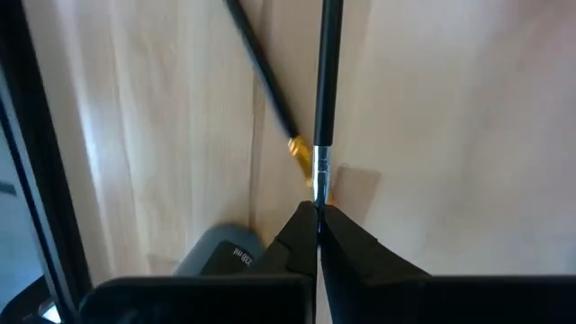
The spot at pixel column 107, row 37 and the dark-handled brush seen at column 324, row 99 differ in depth, and the closer of them is the dark-handled brush seen at column 324, row 99.
The spot at pixel column 72, row 196 and the spot at pixel column 311, row 258 differ in depth, and the closer of them is the spot at pixel column 311, row 258.
The spot at pixel column 540, row 131 and the spot at pixel column 89, row 225 differ in depth, and the closer of them is the spot at pixel column 540, row 131.
The spot at pixel column 181, row 193 and the spot at pixel column 481, row 220 differ in depth, and the closer of them is the spot at pixel column 481, row 220.
